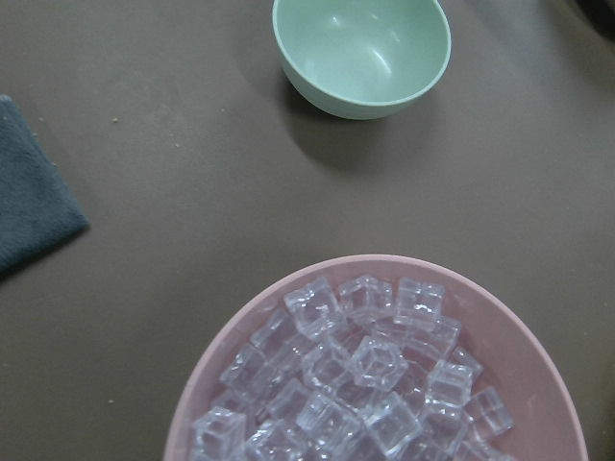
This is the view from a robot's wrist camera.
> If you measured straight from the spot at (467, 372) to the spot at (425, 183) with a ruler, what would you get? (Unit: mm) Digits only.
159
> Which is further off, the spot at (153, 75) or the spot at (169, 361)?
spot at (153, 75)
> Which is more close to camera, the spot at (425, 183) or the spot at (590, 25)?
spot at (425, 183)
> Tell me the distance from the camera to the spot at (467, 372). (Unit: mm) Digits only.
251
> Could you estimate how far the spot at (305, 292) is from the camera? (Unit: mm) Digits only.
235
